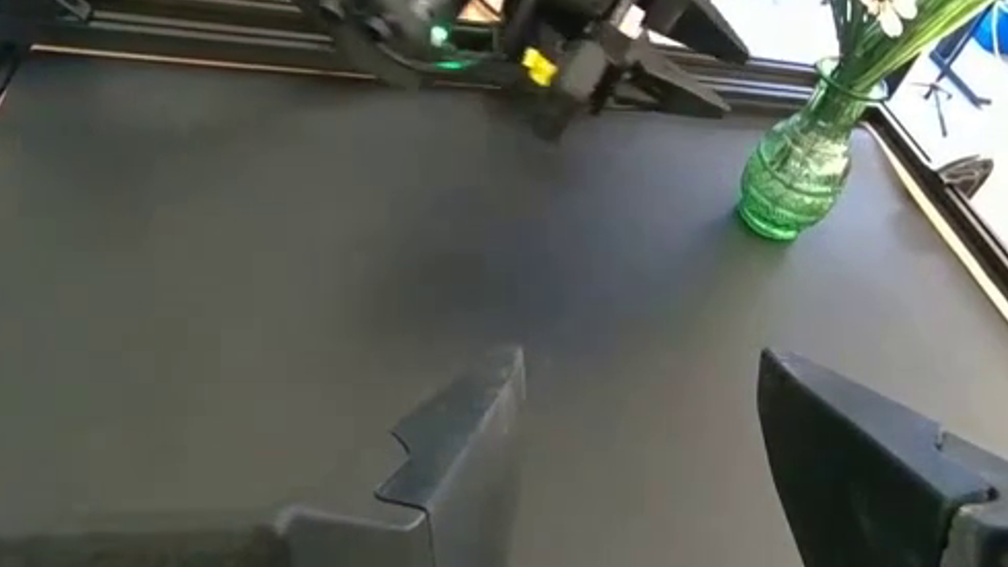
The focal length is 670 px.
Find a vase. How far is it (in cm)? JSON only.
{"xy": [796, 170], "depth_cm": 50.3}
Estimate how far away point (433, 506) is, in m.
0.060
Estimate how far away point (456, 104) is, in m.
0.552
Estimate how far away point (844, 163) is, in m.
0.502
